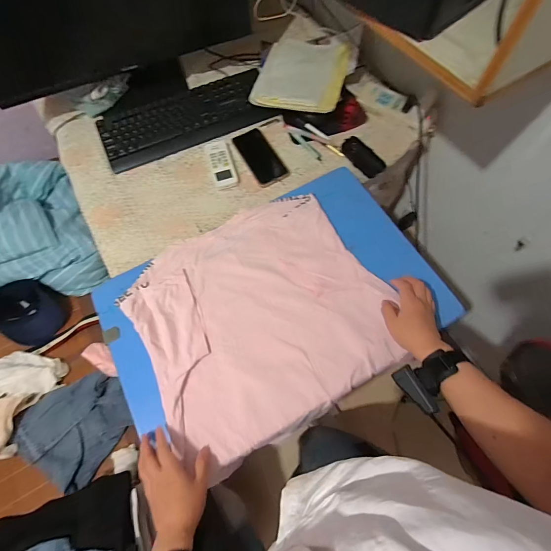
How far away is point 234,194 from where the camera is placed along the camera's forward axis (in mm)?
732

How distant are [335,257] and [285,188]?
0.729ft

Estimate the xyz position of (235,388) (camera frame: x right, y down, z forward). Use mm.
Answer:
(-68, 192, 546)

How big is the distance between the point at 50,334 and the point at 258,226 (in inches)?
30.54

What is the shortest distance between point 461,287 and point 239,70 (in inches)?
36.56

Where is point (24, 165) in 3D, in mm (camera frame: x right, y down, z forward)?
(-786, -345, 1004)

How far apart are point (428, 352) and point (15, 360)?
1.08 metres

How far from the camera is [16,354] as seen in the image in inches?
36.78

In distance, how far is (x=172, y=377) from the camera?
0.55 metres

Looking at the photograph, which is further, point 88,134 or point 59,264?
point 59,264

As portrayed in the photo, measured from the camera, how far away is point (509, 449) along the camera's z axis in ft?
1.11

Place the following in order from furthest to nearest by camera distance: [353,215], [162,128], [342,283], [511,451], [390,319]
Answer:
[162,128] > [353,215] > [342,283] > [390,319] > [511,451]

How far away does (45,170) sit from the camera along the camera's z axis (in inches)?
40.46

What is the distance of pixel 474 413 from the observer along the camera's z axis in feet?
1.24

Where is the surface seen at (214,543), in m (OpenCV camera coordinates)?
(-0.145, 0.632, 0.754)

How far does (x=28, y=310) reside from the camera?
3.185 ft

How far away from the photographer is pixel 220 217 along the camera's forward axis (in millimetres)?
710

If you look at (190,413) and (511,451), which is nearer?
(511,451)

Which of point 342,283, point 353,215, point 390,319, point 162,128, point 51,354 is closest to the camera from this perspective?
point 390,319

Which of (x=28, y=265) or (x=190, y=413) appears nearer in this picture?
(x=190, y=413)

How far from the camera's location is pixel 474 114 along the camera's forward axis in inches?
28.09

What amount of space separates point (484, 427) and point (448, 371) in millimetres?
76

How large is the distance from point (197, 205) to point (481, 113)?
65.6 centimetres
